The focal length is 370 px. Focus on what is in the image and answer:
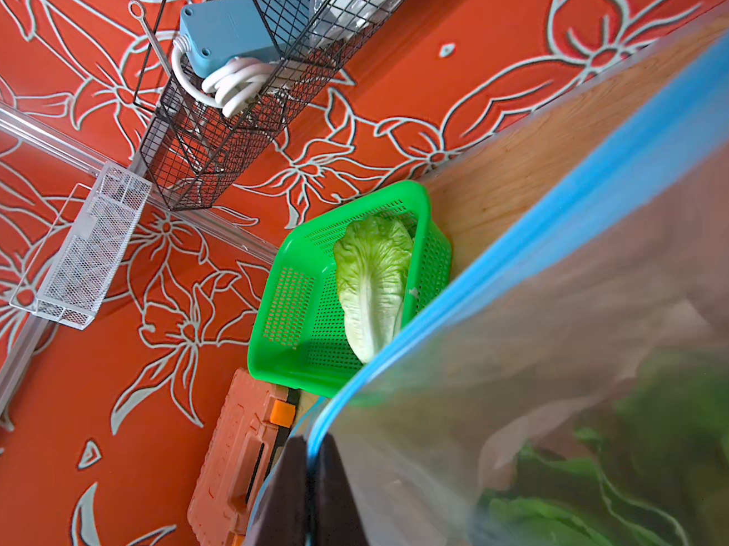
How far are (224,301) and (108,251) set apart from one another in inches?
12.20

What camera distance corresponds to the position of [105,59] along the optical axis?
0.51 metres

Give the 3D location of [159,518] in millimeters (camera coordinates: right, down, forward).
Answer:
(-392, 433, 691)

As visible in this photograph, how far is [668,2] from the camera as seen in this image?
41.2 cm

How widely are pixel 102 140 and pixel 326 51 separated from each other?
60.8 centimetres

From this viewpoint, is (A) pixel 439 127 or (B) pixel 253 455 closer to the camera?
(A) pixel 439 127

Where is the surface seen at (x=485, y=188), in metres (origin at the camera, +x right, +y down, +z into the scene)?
(0.159, -0.108, 0.525)

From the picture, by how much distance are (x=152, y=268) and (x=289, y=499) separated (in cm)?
83.1

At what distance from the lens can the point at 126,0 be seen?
0.43m

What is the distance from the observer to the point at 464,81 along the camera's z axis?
1.661 ft

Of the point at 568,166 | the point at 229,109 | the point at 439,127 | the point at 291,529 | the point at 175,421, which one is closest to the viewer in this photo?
the point at 291,529

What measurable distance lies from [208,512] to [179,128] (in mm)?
620

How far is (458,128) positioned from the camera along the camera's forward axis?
22.59 inches

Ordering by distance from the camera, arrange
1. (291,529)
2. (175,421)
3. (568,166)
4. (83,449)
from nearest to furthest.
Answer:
(291,529)
(568,166)
(83,449)
(175,421)

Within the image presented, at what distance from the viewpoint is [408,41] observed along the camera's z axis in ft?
1.53

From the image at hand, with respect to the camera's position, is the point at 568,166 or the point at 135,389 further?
the point at 135,389

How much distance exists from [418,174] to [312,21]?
0.42m

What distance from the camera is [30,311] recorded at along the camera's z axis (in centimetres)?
54.0

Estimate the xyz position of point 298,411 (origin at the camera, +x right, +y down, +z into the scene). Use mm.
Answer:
(-120, 222, 655)

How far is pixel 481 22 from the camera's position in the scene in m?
0.44

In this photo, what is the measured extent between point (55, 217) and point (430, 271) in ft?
2.37

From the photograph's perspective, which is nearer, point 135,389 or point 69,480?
point 69,480

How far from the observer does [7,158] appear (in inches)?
24.23
